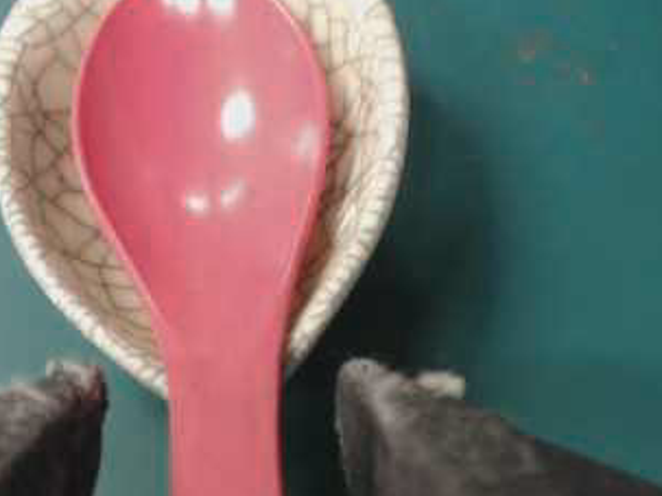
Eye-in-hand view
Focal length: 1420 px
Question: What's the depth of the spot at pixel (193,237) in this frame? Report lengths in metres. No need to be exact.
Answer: Estimated at 0.20 m.

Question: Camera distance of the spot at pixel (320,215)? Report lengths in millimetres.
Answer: Somewhere near 201 mm.

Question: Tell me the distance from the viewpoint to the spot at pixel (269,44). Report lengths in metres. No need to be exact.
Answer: Its depth is about 0.21 m.

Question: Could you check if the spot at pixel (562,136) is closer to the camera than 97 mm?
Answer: No.

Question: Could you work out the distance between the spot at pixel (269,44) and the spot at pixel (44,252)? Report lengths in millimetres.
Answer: ~47 mm

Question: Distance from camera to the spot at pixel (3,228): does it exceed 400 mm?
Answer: No.

